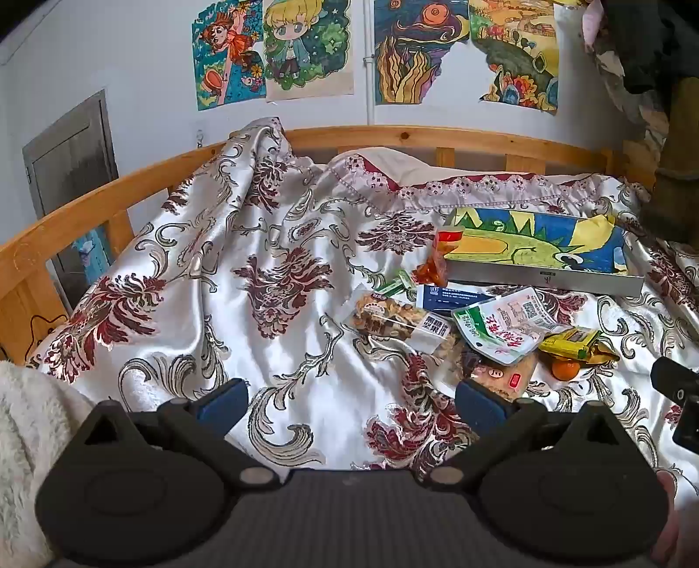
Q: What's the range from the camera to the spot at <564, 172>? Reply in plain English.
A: The depth of the spot at <564, 172> is 71.7 cm.
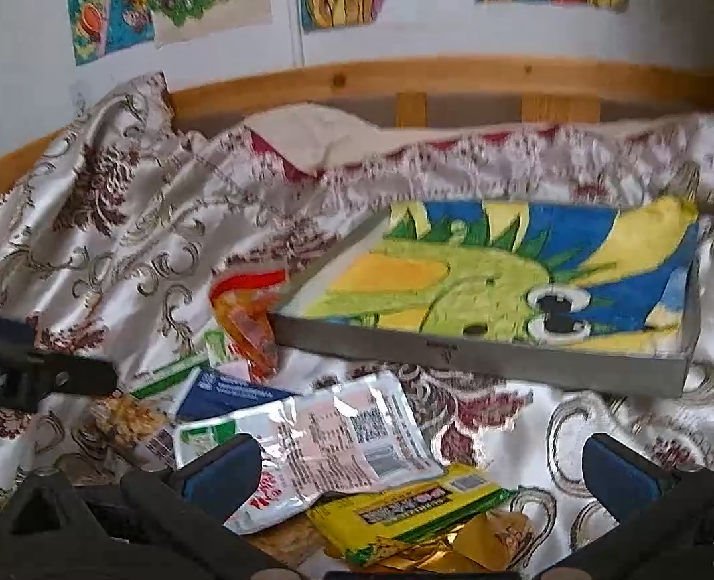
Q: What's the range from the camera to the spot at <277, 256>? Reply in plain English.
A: The depth of the spot at <277, 256> is 61.0 cm.
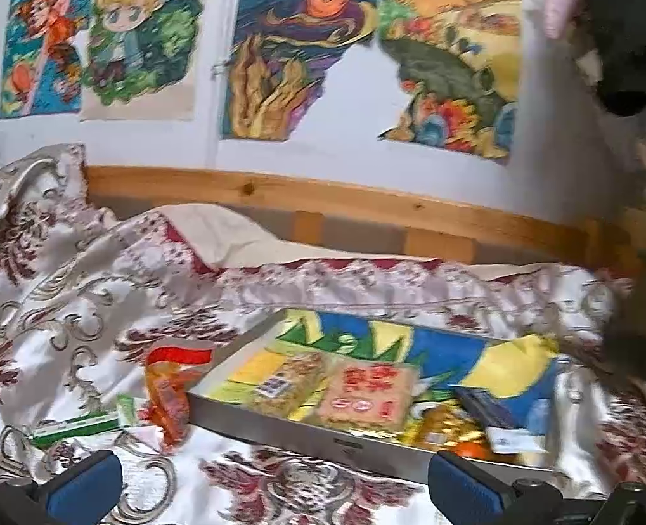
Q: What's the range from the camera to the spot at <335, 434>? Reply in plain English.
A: The depth of the spot at <335, 434> is 37.2 cm.
